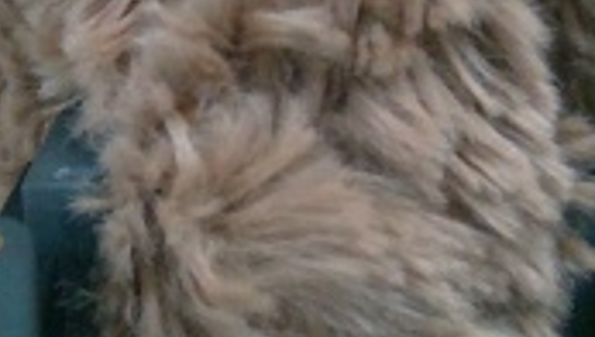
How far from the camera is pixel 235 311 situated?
7.1cm

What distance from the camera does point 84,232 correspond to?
7.6cm

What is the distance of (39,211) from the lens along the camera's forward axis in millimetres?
76

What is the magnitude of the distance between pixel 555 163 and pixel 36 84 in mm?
60

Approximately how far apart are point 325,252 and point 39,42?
0.139 feet

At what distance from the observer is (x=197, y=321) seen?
72mm

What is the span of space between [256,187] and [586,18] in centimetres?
3.8

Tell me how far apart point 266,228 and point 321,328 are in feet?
0.03

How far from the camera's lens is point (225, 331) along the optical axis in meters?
0.07

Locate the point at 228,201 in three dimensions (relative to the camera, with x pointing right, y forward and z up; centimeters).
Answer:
(-0.7, 7.3, -0.3)

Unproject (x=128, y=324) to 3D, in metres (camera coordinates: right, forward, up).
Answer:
(-0.017, 0.075, -0.015)

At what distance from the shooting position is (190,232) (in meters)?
0.07

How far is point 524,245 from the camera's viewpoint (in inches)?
2.94

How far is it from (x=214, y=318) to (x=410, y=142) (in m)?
0.03

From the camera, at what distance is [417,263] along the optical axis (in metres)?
0.07

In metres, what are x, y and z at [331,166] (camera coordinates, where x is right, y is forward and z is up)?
(0.003, 0.074, 0.000)

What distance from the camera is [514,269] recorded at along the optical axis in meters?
0.07
